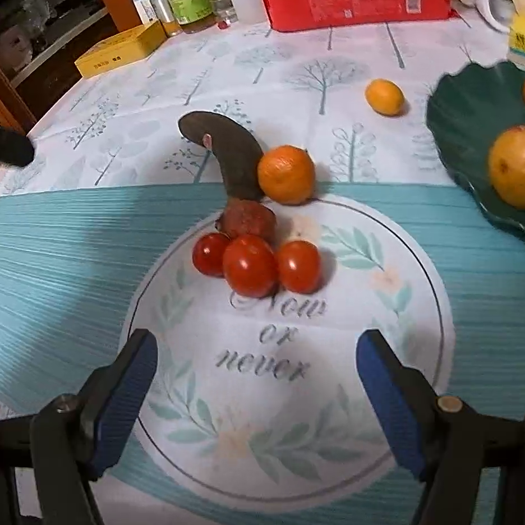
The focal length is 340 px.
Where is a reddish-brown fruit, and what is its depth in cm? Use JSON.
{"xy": [249, 221], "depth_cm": 20.5}
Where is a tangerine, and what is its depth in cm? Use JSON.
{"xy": [286, 174], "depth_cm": 21.6}
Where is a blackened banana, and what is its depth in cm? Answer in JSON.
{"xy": [227, 154], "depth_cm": 25.5}
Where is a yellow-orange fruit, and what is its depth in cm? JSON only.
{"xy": [524, 166], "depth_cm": 15.2}
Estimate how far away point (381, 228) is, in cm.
20.9
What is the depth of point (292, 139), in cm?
28.4
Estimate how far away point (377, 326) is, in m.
0.17
